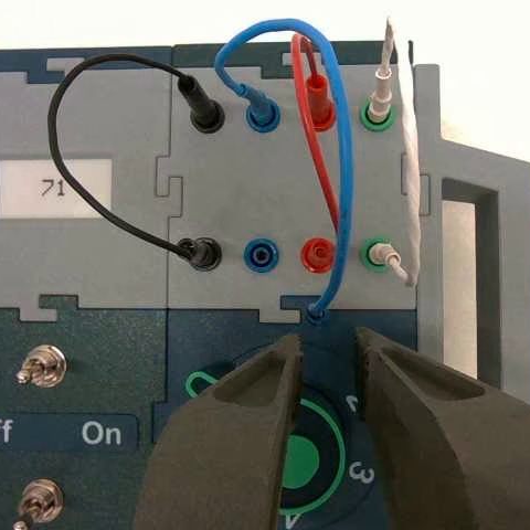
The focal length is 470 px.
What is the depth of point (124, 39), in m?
0.26
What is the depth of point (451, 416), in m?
0.08
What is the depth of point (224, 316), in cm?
18.8
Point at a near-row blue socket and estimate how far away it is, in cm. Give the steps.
Position in the image: (261, 254)
Opposite edges: (243, 255), (278, 255)
Apparent span = 278 − 243 = 35 px
Real span ≈ 1.4 cm
Distance from the camera = focal length × real span / apparent span = 470 × 1.4 / 35 = 18.8 cm
